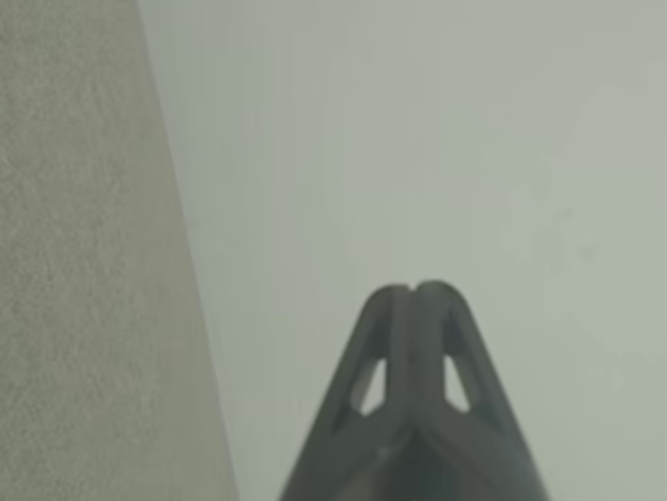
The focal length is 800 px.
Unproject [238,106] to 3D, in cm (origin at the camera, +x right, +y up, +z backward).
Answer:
(-7.2, 11.1, -62.9)

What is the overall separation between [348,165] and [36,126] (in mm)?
382

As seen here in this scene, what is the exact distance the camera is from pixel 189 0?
1.925 feet

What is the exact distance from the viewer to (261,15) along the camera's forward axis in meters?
0.586

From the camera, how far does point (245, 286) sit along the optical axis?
72.8 cm

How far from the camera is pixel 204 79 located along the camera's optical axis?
62.0cm

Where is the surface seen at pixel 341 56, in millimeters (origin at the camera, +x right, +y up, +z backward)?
(6, 145, -598)

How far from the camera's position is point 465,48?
583mm

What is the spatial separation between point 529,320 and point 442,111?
22.1 cm

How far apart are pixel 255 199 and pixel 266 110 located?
0.083 meters

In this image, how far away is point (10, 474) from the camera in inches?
10.51

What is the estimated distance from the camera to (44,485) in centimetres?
28.7

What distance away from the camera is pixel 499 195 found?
64.8 cm

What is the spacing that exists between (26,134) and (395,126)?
1.250ft

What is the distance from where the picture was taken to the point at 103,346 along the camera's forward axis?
33.4 cm

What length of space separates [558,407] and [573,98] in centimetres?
32.7

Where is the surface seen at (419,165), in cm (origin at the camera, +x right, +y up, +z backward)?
(6.9, 6.9, -64.2)
